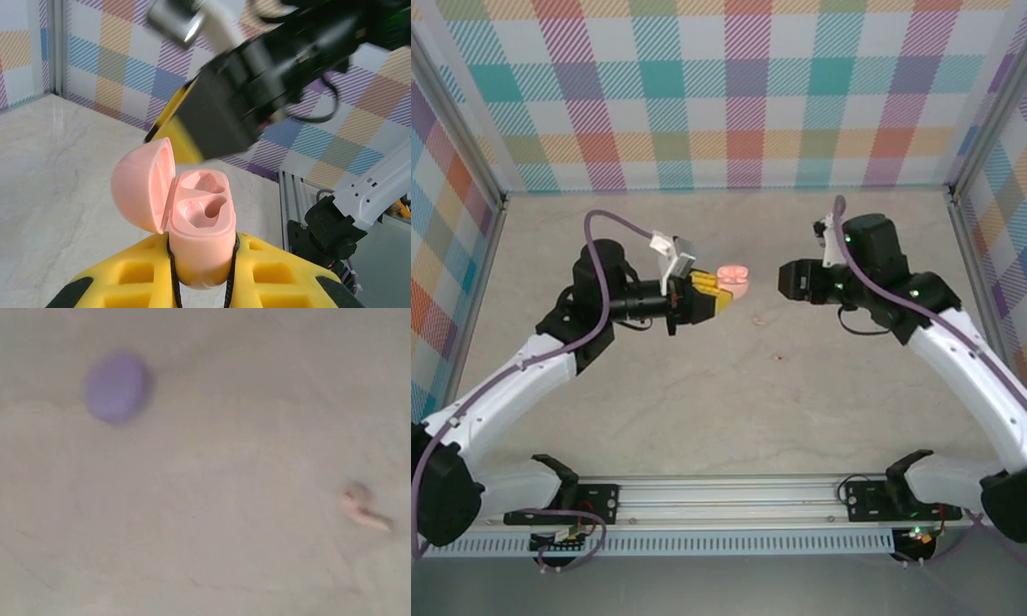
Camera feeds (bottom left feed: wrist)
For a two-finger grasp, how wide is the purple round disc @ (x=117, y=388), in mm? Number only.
47
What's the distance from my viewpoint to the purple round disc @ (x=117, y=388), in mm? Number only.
423
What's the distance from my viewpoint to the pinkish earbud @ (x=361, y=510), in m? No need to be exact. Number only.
0.34
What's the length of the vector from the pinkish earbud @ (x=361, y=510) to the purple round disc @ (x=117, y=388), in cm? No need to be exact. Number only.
18
